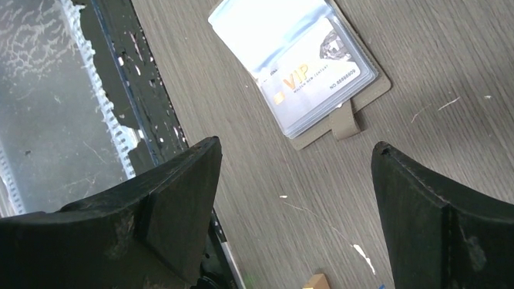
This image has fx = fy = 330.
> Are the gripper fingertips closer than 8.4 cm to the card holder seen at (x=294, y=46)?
no
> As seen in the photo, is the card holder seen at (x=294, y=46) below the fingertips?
no
